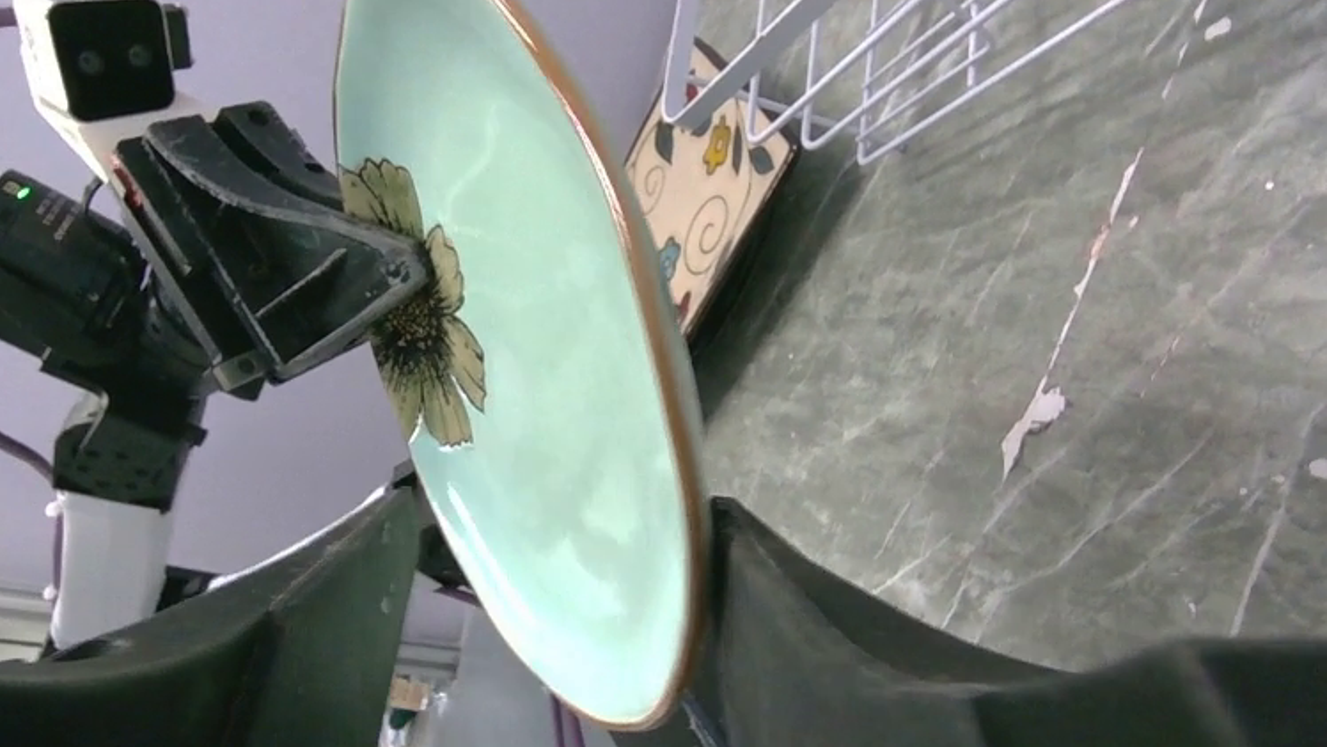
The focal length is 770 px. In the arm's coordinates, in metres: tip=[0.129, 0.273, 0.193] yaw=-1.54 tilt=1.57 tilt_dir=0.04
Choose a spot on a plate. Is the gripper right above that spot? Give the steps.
Plate: pixel (529, 353)
Going straight down, the gripper lands at: (1176, 656)
Error right in the picture: about -0.017 m
Error up in the picture: about 0.058 m
Picture right, in the arm's axes = (cos(yaw), sin(yaw)) = (cos(-1.54), sin(-1.54)) = (0.031, -1.000)
Picture up, in the arm's axes = (-sin(yaw), cos(yaw)) = (1.000, 0.031)
Move = error right * picture right + error up * picture up = -0.017 * (0.031, -1.000) + 0.058 * (1.000, 0.031) = (0.057, 0.019) m
New position = tip + move = (0.129, 0.273) + (0.057, 0.019) = (0.186, 0.292) m
Distance to move = sqrt(0.057^2 + 0.019^2) = 0.060 m
Lined up (within 0.02 m)? 0.060 >= 0.02, so no
